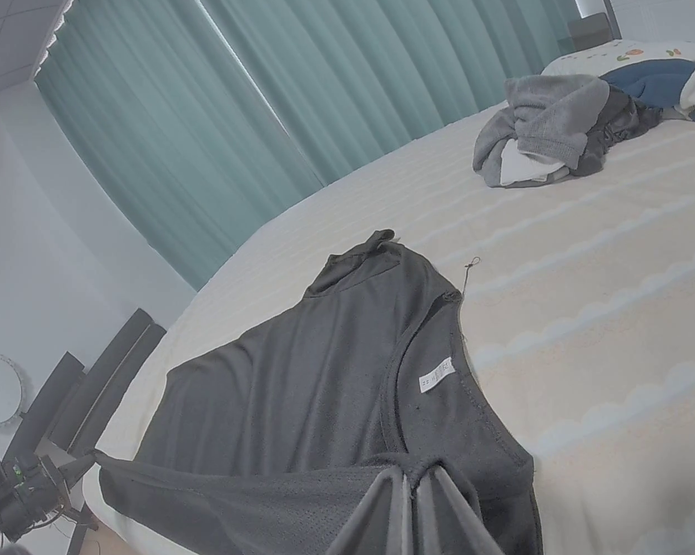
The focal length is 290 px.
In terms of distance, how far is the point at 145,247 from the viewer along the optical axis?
2317 mm

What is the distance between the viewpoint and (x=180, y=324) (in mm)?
989

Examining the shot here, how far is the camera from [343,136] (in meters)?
1.60

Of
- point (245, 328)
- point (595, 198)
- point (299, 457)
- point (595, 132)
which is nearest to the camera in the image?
point (299, 457)

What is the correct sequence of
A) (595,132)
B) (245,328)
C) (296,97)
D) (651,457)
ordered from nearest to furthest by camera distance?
1. (651,457)
2. (595,132)
3. (245,328)
4. (296,97)

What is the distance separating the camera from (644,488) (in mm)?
67

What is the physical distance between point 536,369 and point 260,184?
1.99 metres

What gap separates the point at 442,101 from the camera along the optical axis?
1.36 m

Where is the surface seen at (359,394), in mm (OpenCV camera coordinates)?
(8, 101, 237)

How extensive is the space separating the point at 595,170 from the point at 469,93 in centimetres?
135.1

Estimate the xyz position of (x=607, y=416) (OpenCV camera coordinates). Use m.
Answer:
(0.143, 0.075, 0.107)

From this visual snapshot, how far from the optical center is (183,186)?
6.596ft

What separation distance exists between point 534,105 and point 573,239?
9.55 inches

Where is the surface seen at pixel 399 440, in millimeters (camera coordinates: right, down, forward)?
(33, 112, 177)

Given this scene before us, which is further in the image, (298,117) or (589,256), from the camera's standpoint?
(298,117)

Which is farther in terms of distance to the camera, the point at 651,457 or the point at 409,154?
the point at 409,154

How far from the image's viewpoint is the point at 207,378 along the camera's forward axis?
17.70 inches

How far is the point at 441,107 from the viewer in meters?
1.39

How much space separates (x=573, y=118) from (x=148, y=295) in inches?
109.66

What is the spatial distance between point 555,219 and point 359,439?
0.975ft

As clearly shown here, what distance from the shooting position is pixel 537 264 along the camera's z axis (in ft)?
0.76

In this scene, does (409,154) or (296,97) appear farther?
(296,97)

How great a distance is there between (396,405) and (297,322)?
0.772ft
